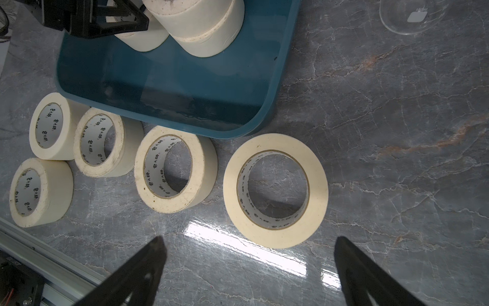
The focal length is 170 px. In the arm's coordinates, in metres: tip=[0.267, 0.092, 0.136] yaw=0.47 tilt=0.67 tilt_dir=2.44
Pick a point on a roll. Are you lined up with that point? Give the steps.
Roll: pixel (281, 233)
Spot straight below the gripper: (278, 207)
Offset right in the image: about 0.007 m
Offset up in the image: about -0.018 m
Image right, in the arm's axes = (cos(yaw), sin(yaw)) = (cos(0.47), sin(0.47)) = (0.892, 0.453)
Image up, in the arm's axes = (-sin(yaw), cos(yaw)) = (-0.453, 0.892)
Move = offset right * image right + offset up * image up = 0.007 * (0.892, 0.453) + (-0.018) * (-0.453, 0.892) = (0.014, -0.013) m
Target = tip + move = (0.267, 0.092) + (0.014, -0.013) = (0.281, 0.079) m
Length of the move = sqrt(0.014^2 + (-0.013)^2) = 0.019 m
Lined up (within 0.02 m)? 0.019 < 0.02, so yes
